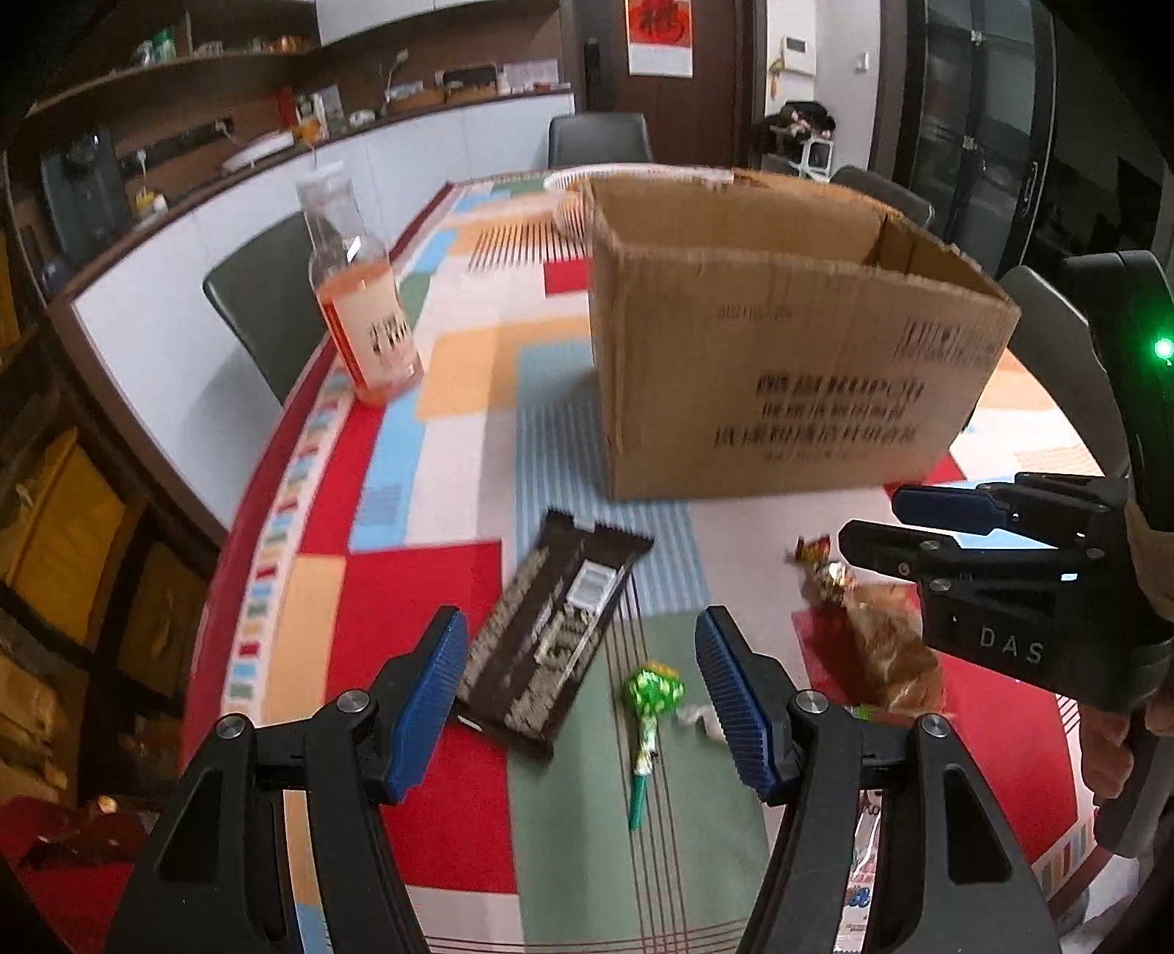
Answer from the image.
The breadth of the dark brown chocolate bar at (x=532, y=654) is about 5 cm.
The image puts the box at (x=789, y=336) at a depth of 17 cm.
